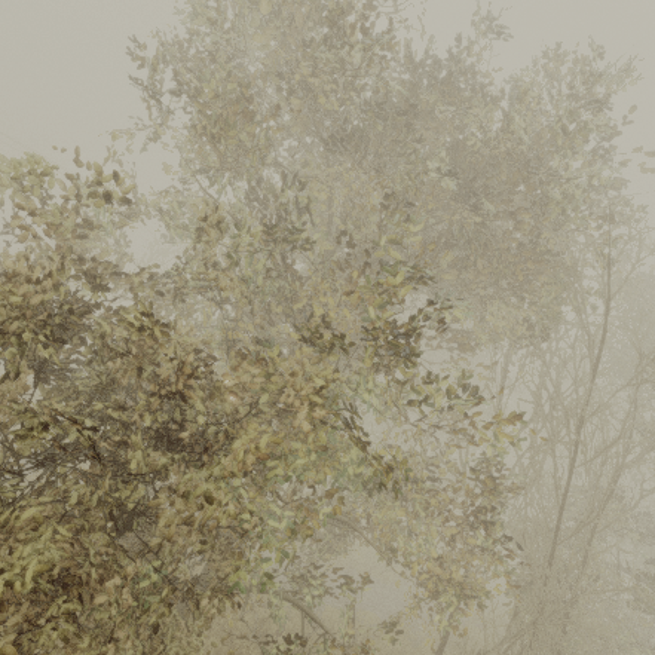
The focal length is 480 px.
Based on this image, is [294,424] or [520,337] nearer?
[294,424]

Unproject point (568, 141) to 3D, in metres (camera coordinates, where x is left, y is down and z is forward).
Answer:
(-3.47, -2.67, 6.55)

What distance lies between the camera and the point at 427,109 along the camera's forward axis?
758 centimetres

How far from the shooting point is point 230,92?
6085 mm

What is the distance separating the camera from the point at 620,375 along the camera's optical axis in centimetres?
1543

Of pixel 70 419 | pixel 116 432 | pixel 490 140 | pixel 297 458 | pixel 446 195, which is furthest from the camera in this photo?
pixel 446 195

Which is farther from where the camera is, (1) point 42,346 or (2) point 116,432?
(2) point 116,432

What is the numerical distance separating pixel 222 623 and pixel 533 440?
7.15 metres

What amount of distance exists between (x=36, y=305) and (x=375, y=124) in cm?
483

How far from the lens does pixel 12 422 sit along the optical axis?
4598 millimetres

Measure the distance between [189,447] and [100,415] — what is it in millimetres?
1061

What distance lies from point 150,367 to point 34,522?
1.49 metres

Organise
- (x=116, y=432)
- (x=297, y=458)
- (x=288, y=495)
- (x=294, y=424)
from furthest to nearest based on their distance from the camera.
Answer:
(x=288, y=495) > (x=116, y=432) > (x=297, y=458) > (x=294, y=424)

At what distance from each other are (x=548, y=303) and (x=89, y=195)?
7140 mm

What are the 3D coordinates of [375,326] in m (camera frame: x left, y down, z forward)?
(-0.45, -0.01, 4.32)

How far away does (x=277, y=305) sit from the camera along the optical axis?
733cm

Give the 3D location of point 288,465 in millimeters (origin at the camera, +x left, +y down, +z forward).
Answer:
(363, 1385, 4810)

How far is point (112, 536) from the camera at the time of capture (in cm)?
471

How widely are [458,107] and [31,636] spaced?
7929mm

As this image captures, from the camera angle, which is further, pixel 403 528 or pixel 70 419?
pixel 403 528

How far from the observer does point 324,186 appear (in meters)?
6.94

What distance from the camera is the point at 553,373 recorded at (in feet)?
112
